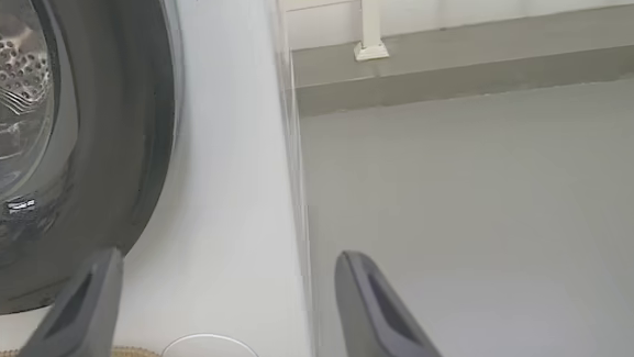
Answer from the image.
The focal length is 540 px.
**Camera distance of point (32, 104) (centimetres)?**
44.3

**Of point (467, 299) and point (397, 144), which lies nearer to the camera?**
point (467, 299)

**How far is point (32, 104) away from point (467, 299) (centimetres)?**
58.8

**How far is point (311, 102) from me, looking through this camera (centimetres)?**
127.8

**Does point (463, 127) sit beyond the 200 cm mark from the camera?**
Nope

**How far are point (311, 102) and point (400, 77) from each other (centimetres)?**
19.8

